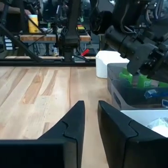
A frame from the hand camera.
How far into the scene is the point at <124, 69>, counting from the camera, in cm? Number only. 42.1
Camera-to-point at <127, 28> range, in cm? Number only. 31.5
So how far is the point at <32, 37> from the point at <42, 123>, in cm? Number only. 147.2
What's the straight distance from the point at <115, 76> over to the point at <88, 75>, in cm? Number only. 23.0
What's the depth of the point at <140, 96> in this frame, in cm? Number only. 41.9
